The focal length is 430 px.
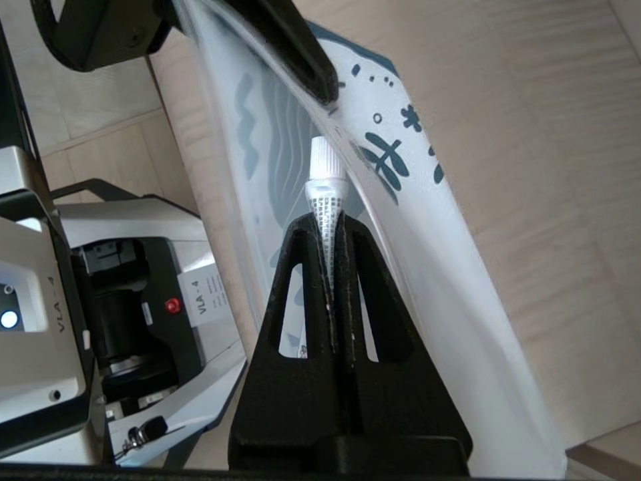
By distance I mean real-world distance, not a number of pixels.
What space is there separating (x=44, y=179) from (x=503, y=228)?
517 mm

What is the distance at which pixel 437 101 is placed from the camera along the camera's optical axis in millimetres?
335

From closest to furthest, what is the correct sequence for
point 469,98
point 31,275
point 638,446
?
1. point 638,446
2. point 469,98
3. point 31,275

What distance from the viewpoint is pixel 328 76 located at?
14.4 cm

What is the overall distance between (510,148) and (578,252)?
0.088 meters

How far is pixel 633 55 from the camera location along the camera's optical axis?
1.145 ft

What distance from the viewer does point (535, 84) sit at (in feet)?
1.128

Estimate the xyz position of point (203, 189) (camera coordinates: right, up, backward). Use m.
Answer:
(-0.086, 0.038, -0.310)

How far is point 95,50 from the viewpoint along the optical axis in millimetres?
154

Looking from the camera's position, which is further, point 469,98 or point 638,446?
point 469,98

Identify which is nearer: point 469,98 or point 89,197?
point 469,98

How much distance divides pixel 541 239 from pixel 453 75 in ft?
0.462

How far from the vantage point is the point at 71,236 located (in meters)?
0.829

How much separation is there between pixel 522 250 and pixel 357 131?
7.84 inches

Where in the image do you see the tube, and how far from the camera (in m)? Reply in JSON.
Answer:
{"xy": [324, 180], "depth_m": 0.129}

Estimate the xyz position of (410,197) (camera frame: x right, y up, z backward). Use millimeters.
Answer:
(32, 16, -160)

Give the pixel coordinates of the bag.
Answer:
(394, 200)

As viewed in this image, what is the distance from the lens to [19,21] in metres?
1.296

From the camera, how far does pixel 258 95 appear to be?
0.149 meters
